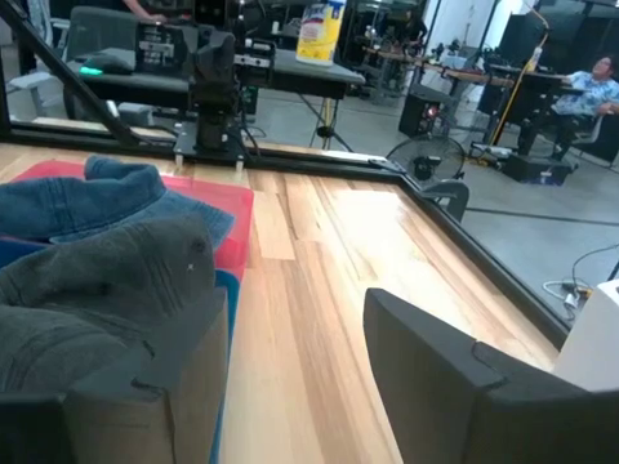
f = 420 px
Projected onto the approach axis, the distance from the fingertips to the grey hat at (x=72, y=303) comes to 13 centimeters.
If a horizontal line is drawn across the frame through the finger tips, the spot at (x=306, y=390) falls below it.
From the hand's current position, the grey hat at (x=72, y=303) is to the left.
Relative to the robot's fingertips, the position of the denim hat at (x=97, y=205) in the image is higher.
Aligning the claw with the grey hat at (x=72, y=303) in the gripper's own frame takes 13 centimeters left and 8 centimeters down.
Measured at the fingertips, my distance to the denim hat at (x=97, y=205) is 30 centimeters.
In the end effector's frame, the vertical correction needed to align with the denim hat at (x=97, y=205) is 5 centimeters down.
